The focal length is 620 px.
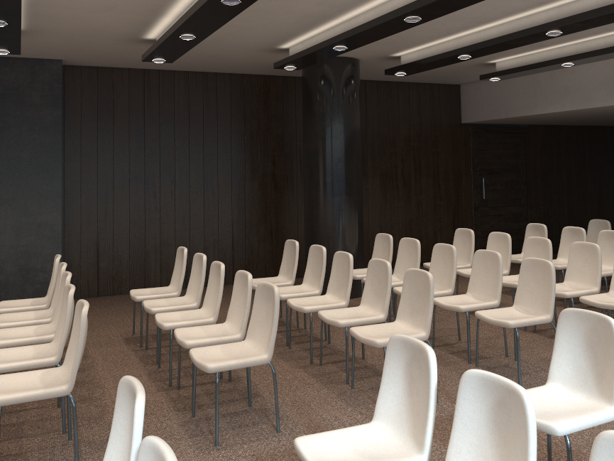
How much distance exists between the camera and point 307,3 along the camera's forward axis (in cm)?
533

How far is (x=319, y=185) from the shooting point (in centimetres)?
812

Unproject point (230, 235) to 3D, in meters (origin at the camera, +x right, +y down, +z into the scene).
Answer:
(-1.14, 0.07, 9.35)

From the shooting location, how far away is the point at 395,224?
34.6 feet

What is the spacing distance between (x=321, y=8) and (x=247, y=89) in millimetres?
3920

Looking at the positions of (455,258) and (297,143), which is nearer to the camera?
(455,258)

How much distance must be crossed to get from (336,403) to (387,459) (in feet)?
6.47

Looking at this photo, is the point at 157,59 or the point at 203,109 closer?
the point at 157,59

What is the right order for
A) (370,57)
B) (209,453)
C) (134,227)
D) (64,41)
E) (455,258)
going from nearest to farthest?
(209,453)
(455,258)
(64,41)
(370,57)
(134,227)

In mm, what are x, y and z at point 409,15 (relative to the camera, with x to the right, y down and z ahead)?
(844, -1753, 4935)

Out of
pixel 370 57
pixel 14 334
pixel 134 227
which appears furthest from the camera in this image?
pixel 134 227

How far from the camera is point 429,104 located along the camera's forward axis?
10680 millimetres

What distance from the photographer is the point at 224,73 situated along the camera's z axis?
9.09 m

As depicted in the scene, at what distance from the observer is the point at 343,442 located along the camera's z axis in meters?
2.93

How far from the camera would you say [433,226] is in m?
10.9

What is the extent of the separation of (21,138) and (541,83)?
738 cm

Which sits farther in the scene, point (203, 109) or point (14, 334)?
point (203, 109)

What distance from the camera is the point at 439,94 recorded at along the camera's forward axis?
424 inches

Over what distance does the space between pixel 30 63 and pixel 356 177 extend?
444cm

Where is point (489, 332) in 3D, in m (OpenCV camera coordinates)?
(1.85, 1.01, 6.56)

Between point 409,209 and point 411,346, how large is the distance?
787 centimetres

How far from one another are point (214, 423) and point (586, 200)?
33.7 ft

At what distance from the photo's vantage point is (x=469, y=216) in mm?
11208
